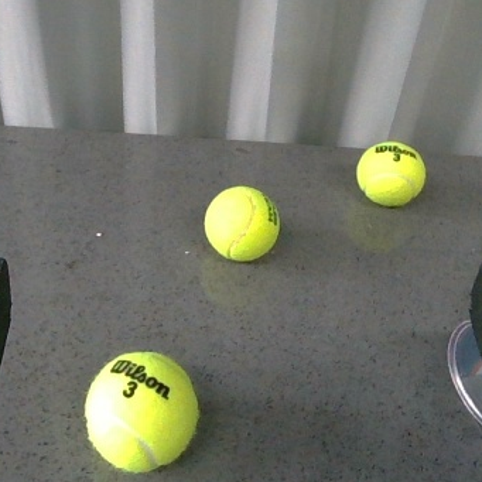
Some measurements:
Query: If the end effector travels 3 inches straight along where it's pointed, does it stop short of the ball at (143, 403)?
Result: yes
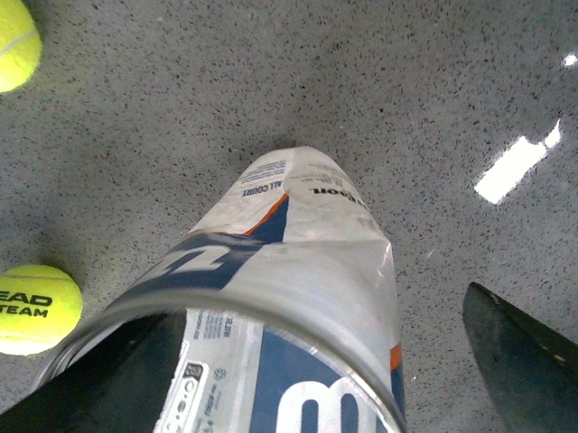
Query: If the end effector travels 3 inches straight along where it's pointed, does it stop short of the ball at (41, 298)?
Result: yes
